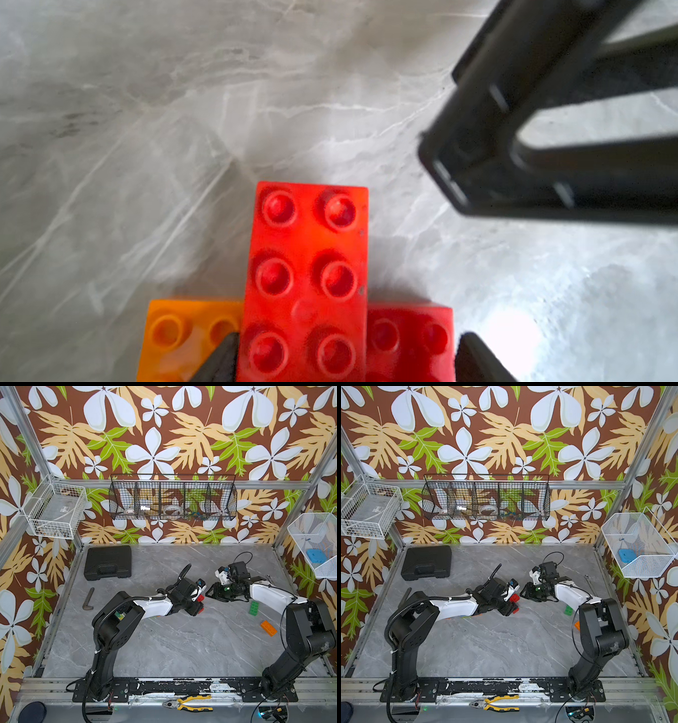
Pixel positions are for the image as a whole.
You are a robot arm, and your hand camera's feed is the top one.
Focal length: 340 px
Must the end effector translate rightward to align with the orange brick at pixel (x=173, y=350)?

no

